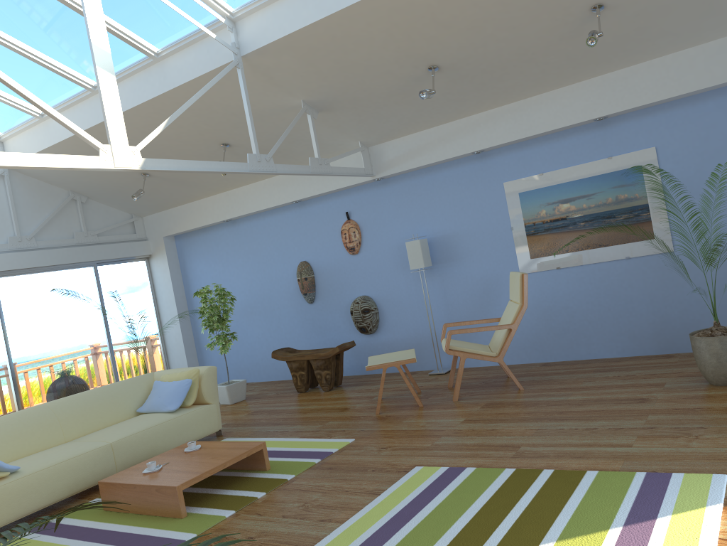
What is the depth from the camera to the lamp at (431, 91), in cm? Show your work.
Edges: (436, 66), (424, 99)
Real span parallel to the image plane ≈ 30.9 cm
Span in pixels = sqrt((436 - 424)^2 + (99 - 66)^2) = 35 px
Focal length ≈ 630 px
Distance from the camera = focal length * real span / span in pixels = 630 * 30.9 / 35 = 556.2 cm
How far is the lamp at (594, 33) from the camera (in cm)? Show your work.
Edges: (599, 4), (592, 47)
Real span parallel to the image plane ≈ 32.4 cm
Span in pixels = sqrt((599 - 592)^2 + (47 - 4)^2) = 44 px
Distance from the camera = focal length * real span / span in pixels = 630 * 32.4 / 44 = 463.9 cm
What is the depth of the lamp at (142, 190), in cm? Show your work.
Edges: (147, 173), (134, 201)
Real span parallel to the image plane ≈ 37.3 cm
Span in pixels = sqrt((147 - 134)^2 + (201 - 173)^2) = 31 px
Distance from the camera = focal length * real span / span in pixels = 630 * 37.3 / 31 = 758.0 cm
